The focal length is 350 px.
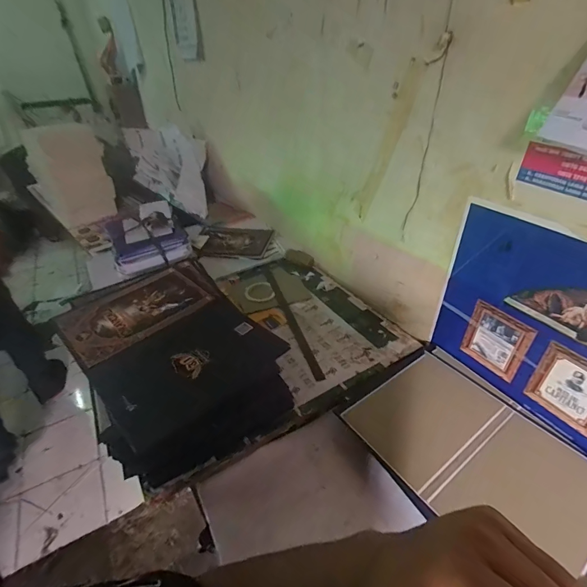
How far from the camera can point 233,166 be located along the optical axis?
64.85 inches

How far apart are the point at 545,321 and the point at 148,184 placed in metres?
1.478

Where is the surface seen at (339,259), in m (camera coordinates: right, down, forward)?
(0.147, -0.109, 1.120)

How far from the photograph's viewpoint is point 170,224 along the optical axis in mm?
1282

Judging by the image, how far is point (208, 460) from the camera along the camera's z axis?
678 millimetres

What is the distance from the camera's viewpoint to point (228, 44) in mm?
1275

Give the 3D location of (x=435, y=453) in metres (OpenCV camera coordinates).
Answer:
(0.271, 0.306, 0.665)

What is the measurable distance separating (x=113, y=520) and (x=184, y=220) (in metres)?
1.249

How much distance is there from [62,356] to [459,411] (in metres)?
2.536

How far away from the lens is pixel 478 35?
22.43 inches

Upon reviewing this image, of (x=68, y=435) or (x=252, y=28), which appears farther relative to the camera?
(x=68, y=435)

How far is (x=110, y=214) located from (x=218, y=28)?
103.2 cm

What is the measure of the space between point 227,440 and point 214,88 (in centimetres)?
148.5

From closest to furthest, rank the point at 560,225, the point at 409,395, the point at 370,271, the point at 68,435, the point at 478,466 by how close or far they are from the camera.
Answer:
1. the point at 560,225
2. the point at 478,466
3. the point at 409,395
4. the point at 370,271
5. the point at 68,435

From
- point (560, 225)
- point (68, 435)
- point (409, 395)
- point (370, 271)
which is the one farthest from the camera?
point (68, 435)

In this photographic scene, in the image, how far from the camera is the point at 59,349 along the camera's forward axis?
2.379 meters

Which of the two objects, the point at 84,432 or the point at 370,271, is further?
the point at 84,432

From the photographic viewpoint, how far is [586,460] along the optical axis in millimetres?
634

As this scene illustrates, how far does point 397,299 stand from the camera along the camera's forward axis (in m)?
0.956

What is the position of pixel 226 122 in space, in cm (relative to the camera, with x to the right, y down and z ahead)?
(-29.8, -76.9, 156.0)

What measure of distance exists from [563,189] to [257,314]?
748 mm

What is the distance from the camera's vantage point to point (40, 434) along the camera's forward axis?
1.745 m

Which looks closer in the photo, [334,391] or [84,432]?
[334,391]
